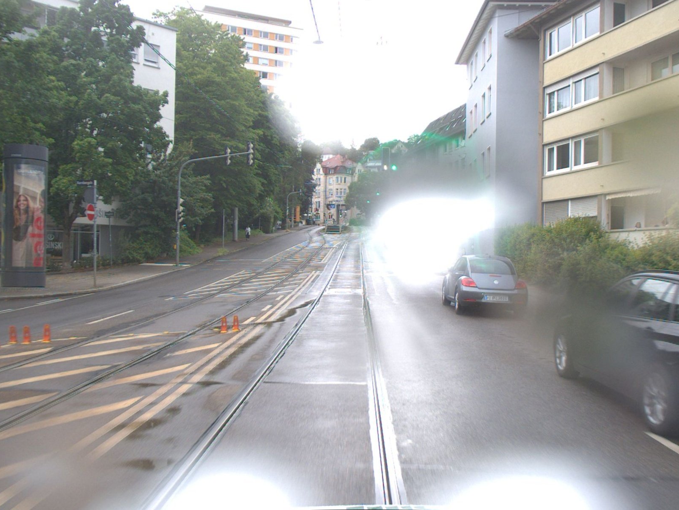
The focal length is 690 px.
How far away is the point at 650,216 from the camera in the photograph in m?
28.8

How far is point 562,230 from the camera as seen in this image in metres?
24.2

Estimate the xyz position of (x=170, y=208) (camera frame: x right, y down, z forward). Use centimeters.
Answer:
(-1019, -267, 4186)

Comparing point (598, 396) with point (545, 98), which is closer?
point (598, 396)

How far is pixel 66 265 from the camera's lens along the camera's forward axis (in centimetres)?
3578

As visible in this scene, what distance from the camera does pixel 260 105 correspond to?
218 ft

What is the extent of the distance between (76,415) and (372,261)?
3534 cm

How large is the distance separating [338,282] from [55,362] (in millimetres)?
18190

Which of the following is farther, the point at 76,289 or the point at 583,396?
the point at 76,289

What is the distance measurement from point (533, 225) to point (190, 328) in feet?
69.2

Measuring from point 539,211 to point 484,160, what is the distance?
7.60 meters

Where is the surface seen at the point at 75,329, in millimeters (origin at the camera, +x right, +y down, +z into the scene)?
(-5245, 1398, 13827)

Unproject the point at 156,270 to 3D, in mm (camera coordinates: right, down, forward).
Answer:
(-9320, 726, 35373)

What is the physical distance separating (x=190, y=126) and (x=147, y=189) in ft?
57.2

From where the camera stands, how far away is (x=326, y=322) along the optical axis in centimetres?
1460

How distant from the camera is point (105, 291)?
2462 cm

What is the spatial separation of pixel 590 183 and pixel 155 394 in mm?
26860

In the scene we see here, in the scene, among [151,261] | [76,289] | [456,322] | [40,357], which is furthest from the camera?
[151,261]

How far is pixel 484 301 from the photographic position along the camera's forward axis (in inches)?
663

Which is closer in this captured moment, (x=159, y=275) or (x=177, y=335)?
(x=177, y=335)

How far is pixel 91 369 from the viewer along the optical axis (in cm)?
909

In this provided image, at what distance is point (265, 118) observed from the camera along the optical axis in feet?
217

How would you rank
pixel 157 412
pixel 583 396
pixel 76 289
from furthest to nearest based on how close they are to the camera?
pixel 76 289, pixel 583 396, pixel 157 412
